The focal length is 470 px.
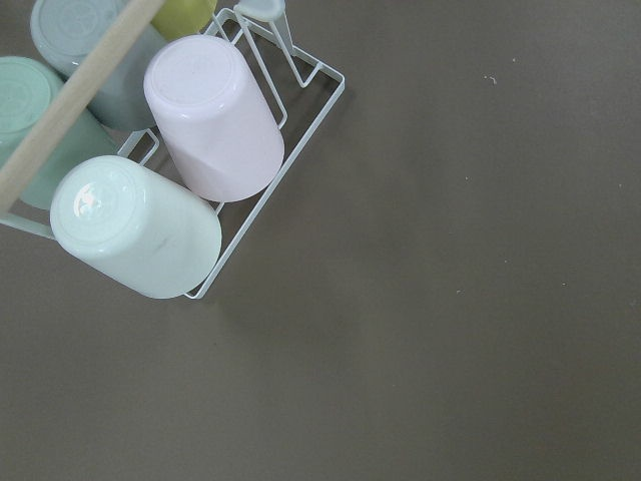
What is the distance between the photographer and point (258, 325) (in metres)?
0.39

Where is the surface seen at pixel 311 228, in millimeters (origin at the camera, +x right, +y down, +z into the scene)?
(-8, -12, 395)

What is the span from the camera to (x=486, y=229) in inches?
15.18

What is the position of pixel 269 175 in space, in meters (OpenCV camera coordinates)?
(-0.034, -0.045, 0.312)

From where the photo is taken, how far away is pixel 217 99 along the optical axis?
245 millimetres

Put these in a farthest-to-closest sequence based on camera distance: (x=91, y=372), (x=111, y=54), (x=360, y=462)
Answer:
(x=91, y=372) > (x=360, y=462) > (x=111, y=54)

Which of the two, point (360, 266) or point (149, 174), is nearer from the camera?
point (149, 174)

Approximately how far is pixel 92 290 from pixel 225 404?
0.493 ft

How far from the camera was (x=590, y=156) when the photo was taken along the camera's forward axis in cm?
39.0

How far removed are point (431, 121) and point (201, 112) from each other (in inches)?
8.91

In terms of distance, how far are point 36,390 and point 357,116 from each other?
35.7cm

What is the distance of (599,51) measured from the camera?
15.87 inches

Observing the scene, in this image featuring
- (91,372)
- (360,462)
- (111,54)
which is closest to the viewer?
(111,54)

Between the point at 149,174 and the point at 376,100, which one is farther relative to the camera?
the point at 376,100

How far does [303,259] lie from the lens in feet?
1.28

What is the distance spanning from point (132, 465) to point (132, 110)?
0.28 meters

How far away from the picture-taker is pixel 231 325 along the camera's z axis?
1.268 feet

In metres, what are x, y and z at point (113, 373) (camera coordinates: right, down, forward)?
(-0.172, 0.108, 0.386)

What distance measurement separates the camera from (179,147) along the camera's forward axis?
0.872 feet

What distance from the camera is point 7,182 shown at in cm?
23.2

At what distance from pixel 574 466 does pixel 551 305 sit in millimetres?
123

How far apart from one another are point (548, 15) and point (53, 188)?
0.42 m
